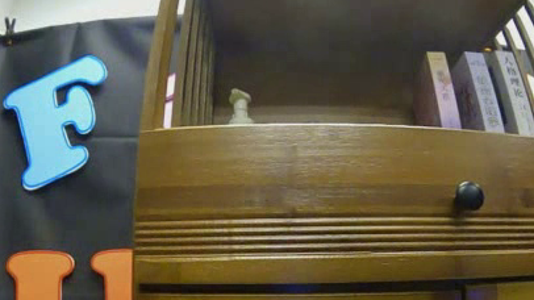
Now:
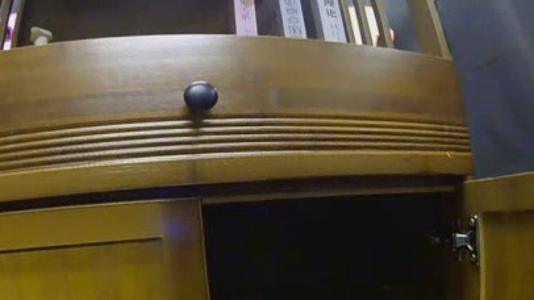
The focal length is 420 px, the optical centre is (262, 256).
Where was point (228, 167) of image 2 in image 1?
[486, 264]
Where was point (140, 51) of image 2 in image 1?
[395, 142]
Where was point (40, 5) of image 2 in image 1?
[226, 63]
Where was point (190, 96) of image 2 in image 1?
[460, 196]
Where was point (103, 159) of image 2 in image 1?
[377, 251]
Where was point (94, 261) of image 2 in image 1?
out of view
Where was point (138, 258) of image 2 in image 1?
out of view
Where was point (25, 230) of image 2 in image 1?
out of view
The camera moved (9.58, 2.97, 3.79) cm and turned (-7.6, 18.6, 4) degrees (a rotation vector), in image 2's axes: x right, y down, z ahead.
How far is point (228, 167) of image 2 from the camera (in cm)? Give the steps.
In image 1: (486, 264)
Lens distortion: too large to triangulate
Depth ≈ 30.2 cm
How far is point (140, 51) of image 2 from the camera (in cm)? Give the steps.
In image 1: (395, 142)
Lens distortion: too large to triangulate
Depth ≈ 28.2 cm
